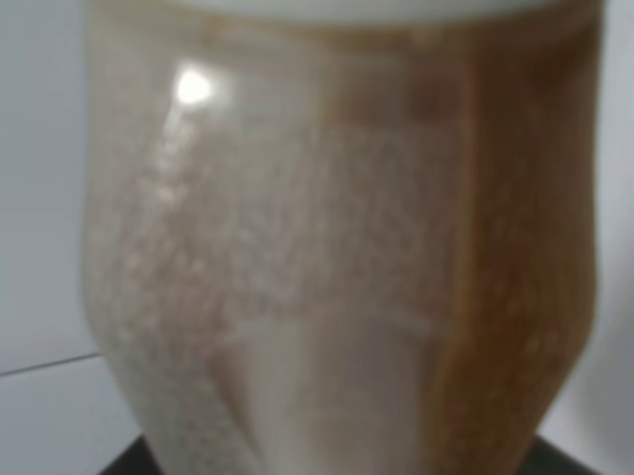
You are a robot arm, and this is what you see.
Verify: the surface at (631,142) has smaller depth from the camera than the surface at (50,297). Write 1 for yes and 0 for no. 1
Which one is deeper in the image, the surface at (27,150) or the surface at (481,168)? The surface at (27,150)
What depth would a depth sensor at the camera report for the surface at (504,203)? 22.1cm
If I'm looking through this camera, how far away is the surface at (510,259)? 21.5cm
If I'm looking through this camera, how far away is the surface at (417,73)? 23.7cm
